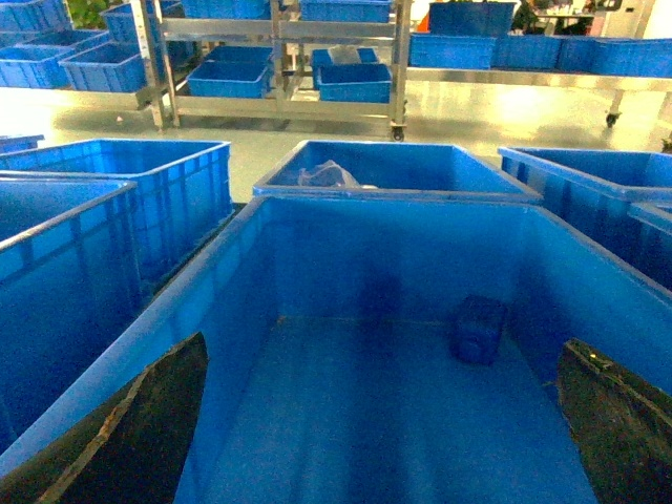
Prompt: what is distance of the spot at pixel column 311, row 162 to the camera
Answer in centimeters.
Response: 91.5cm.

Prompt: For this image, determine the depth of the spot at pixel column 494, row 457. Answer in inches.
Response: 13.9in.

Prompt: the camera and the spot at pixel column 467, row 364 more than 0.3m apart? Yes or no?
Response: Yes.

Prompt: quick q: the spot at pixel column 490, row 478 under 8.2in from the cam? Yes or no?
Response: No.

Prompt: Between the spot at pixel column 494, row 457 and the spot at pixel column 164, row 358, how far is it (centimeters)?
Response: 34.2cm.

